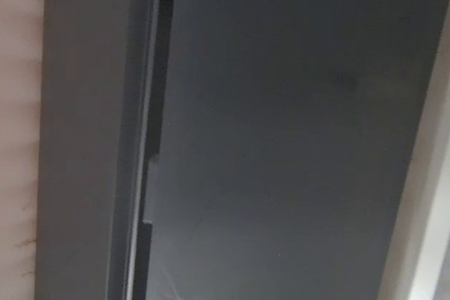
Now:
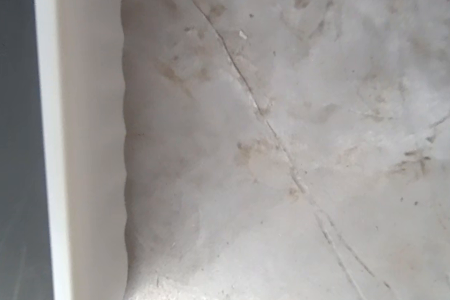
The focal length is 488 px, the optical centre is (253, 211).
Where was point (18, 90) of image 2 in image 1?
[362, 258]
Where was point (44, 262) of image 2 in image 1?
out of view
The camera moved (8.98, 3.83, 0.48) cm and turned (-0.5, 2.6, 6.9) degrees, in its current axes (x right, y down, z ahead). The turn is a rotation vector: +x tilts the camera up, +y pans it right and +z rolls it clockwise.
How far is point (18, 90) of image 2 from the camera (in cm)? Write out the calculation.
Match in image 1: (362, 258)
Lens distortion: small, but non-square pixels can throw off triangulation
Estimated depth: about 13.3 cm
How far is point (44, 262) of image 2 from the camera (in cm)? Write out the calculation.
Match in image 1: out of view, so can't triangulate
Estimated depth: about 14.8 cm
